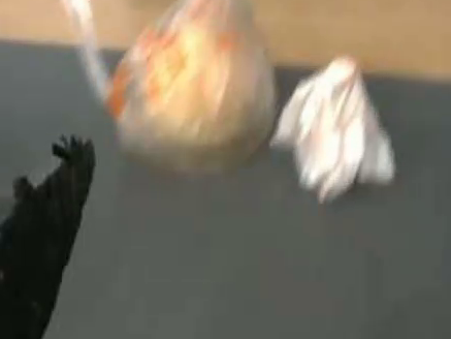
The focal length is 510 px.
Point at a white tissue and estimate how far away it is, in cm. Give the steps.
Pixel: (330, 125)
Edge pixels: (294, 150), (376, 114)
Span in pixels = √((376 - 294)² + (150 - 114)²) = 90 px
True span ≈ 5.4 cm
Depth = focal length · true span / span in pixels = 510 · 5.4 / 90 = 30.6 cm
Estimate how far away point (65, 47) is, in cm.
48.3
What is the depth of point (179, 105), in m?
0.301
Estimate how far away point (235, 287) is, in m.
0.250
